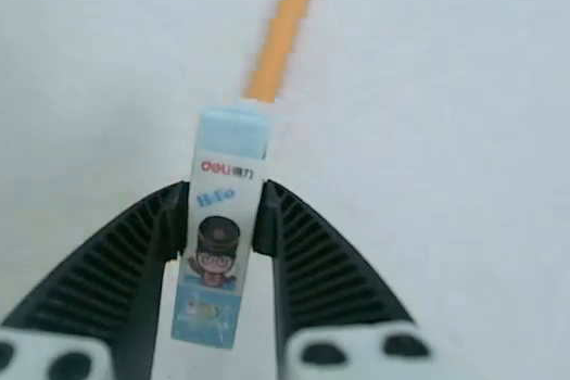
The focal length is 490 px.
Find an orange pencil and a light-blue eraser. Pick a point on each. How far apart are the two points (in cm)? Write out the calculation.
Orange pencil: at (279, 25), depth: about 19.3 cm
Light-blue eraser: at (219, 230), depth: about 13.0 cm
Difference in the image plane: about 7.1 cm
Depth difference = 19.3 - 13.0 = 6.3 cm
Straight-line distance = sqrt(difference in the image plane^2 + depth difference^2) = sqrt(7.1^2 + 6.3^2) = 9.5 cm
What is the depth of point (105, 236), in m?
0.11
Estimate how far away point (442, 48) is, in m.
0.19
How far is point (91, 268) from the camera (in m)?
0.10
